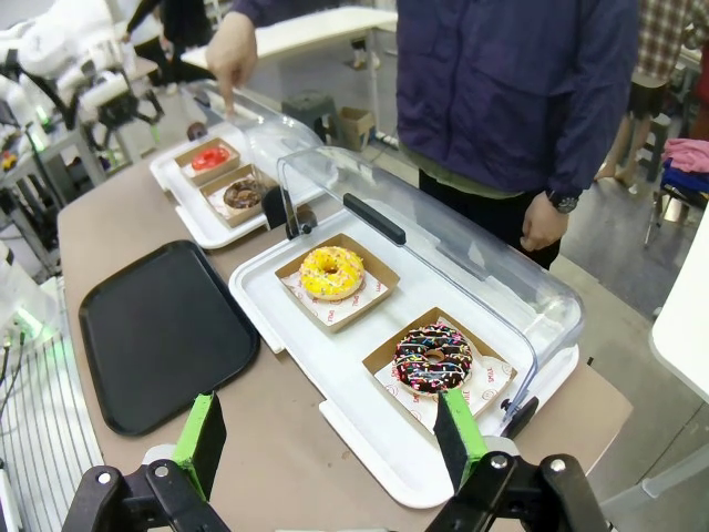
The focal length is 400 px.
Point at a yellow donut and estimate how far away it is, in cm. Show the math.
Position in the image: (334, 270)
Edges: (300, 273), (363, 273)
Apparent span = 363 - 300 = 63 px
True span ≈ 9.1 cm
Distance = focal length * true span / apparent span = 400 * 9.1 / 63 = 57.8 cm
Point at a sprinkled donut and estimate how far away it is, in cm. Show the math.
Position in the image: (434, 355)
Edges: (397, 370), (470, 348)
Apparent span = sqrt((470 - 397)^2 + (370 - 348)^2) = 76 px
True span ≈ 9.1 cm
Distance = focal length * true span / apparent span = 400 * 9.1 / 76 = 47.9 cm
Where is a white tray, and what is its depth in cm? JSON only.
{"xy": [394, 448], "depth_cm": 42.0}
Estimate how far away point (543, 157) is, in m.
0.564
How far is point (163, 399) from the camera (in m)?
0.496
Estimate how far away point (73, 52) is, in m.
0.475
